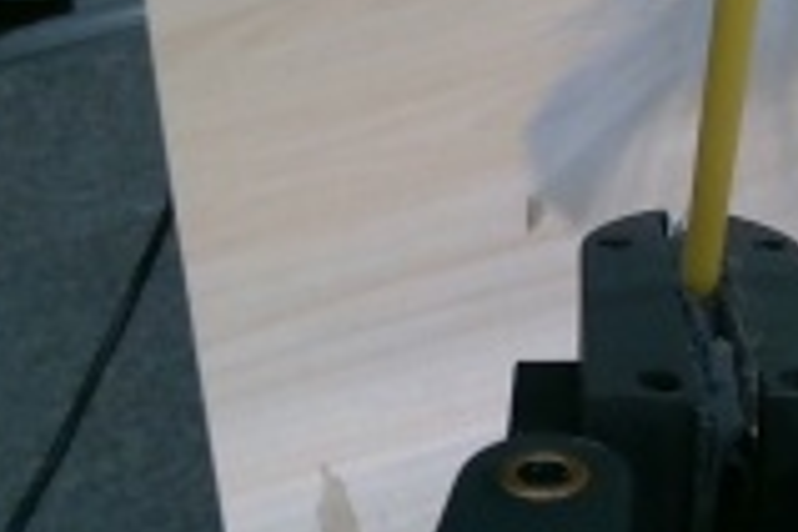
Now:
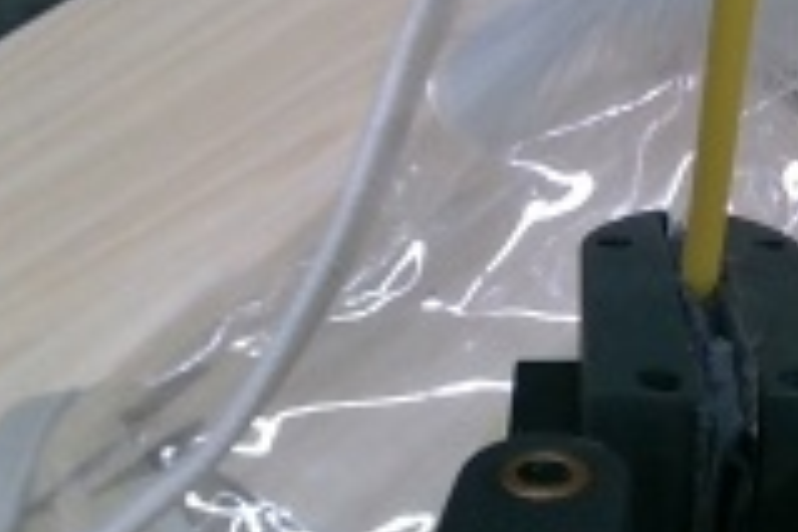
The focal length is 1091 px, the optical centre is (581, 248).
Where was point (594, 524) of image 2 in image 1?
on the gripper
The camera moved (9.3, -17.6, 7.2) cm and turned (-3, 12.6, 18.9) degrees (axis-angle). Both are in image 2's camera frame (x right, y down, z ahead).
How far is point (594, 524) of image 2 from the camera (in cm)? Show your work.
Same point in image 1: it moves with the camera, so can't triangulate
Depth by eye ~ 6.8 cm
